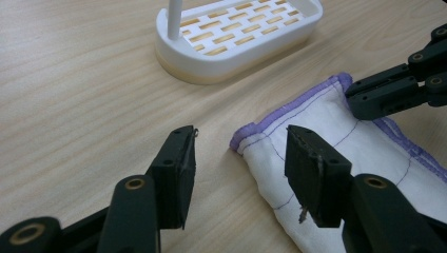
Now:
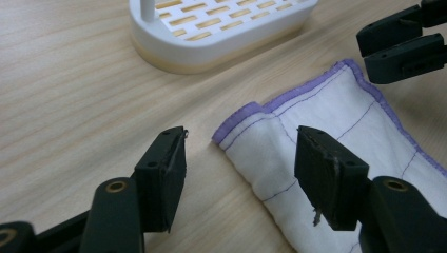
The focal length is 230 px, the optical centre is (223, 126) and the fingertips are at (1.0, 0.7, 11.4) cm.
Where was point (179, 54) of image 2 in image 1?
[199, 67]
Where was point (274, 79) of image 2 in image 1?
[284, 87]
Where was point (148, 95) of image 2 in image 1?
[172, 104]
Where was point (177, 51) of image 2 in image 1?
[197, 64]
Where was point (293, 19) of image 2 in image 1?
[299, 33]
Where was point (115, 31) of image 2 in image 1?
[142, 47]
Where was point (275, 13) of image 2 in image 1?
[283, 28]
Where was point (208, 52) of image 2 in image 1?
[224, 65]
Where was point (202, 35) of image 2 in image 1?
[219, 49]
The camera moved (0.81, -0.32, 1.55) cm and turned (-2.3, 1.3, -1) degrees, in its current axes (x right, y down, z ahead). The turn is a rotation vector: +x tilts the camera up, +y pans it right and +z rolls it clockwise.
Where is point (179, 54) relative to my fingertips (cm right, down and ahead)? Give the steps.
Match in image 1: (199, 67)
Lens distortion: small
Without the rotation = (199, 67) rotated by (2.3, -1.3, 1) degrees = (195, 56)
Shift in x = 195 - 179 = 16 px
Pixels from centre = 195 - 223 = -28 px
Depth = (focal length * move right - pixels from centre * move ahead) / shift = (230 * 0.81 - (-28) * 1.55) / 16 = (186.3 - (-43.4)) / 16 = 229.7 / 16 = 14.4 cm
Right of the camera = (x - centre x) * depth / focal length = (179 - 223) * 14.4 / 230 = -2.8 cm
Down from the camera = (y - centre y) * depth / focal length = (54 - 126) * 14.4 / 230 = -4.5 cm
From the fingertips = (right, down, depth) - fingertips = (-2.8, -4.5, 14.4) - (1.0, 0.7, 11.4) = (-3.8, -5.2, 3.0) cm
Is that point where the fingertips would close? no
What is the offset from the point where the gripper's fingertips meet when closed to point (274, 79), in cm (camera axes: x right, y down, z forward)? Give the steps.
Match in image 1: (284, 87)
Lens distortion: small
Without the rotation = (284, 87) rotated by (2.3, -1.3, 1) degrees = (280, 79)
Shift in x = 280 - 274 = 6 px, too small to triangulate
Depth ~ 17.0 cm
Right of the camera = (x - centre x) * depth / focal length = (274 - 223) * 17.0 / 230 = 3.8 cm
Down from the camera = (y - centre y) * depth / focal length = (79 - 126) * 17.0 / 230 = -3.5 cm
From the fingertips = (right, down, depth) - fingertips = (3.8, -3.5, 17.0) - (1.0, 0.7, 11.4) = (2.8, -4.2, 5.6) cm
Is that point where the fingertips would close? no
